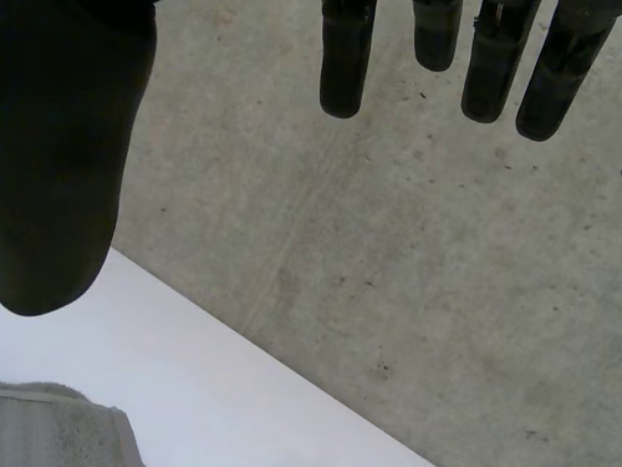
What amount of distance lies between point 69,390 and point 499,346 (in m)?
0.49

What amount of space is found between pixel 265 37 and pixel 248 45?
1.16 inches

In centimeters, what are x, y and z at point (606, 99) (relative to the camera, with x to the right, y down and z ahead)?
(35.7, -16.3, 57.0)

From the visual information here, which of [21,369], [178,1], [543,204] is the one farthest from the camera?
[178,1]

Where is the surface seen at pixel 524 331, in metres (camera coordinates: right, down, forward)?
(0.272, 0.125, 0.606)

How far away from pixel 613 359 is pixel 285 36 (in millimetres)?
615

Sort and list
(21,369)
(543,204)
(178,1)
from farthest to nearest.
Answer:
(178,1), (543,204), (21,369)

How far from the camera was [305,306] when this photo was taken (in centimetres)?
70.8

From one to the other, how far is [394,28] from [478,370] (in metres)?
0.47

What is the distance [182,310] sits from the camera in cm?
72.7

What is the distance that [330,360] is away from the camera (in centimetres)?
69.6

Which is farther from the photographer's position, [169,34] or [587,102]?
[169,34]

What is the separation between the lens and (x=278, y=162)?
0.72 metres

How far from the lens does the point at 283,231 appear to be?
28.35 inches

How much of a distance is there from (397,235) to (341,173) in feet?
0.39

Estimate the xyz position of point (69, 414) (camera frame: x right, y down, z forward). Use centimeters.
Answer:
(-17.6, 13.2, 36.4)

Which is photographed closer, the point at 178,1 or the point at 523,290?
the point at 523,290

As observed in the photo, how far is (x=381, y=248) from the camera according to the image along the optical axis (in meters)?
0.67

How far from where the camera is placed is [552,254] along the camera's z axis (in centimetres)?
59.4

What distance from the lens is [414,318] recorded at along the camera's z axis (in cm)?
65.4

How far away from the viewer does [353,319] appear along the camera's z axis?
0.68 m

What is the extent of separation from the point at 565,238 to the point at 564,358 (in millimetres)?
150
